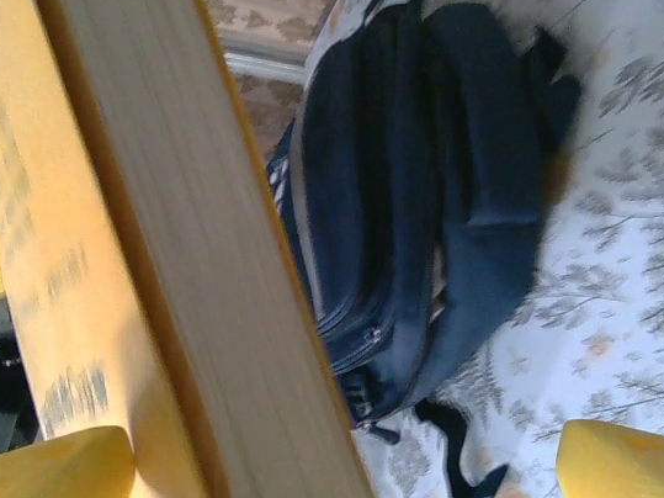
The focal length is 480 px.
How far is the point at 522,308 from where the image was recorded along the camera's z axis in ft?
0.946

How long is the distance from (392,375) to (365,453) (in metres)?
0.167

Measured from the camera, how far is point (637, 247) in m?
0.219

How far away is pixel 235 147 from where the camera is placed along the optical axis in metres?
0.089

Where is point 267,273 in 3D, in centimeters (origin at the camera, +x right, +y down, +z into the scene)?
(-1.2, 0.5, 9.0)

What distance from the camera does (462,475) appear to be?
1.054ft

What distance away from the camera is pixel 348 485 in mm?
88

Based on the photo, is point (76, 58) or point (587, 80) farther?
point (587, 80)

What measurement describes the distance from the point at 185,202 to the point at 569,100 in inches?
9.44

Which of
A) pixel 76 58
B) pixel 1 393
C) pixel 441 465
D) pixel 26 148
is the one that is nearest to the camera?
pixel 76 58

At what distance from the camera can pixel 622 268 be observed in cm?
22.6

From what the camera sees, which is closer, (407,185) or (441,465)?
(407,185)

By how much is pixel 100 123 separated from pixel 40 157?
0.103ft

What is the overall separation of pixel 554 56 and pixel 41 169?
0.877ft

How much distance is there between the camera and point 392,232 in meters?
0.294

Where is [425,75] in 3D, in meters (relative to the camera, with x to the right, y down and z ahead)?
(0.058, -0.107, 0.298)

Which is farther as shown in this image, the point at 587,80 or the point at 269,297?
the point at 587,80

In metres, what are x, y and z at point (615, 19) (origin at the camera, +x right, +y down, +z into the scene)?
(0.143, -0.116, 0.241)

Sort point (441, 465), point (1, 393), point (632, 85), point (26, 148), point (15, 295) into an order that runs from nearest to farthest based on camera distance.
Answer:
point (26, 148), point (15, 295), point (632, 85), point (1, 393), point (441, 465)

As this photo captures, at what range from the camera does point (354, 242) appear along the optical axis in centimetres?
30.1

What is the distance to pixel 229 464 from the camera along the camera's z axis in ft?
0.258

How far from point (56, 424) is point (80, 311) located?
0.060 metres

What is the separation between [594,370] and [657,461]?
0.617 feet
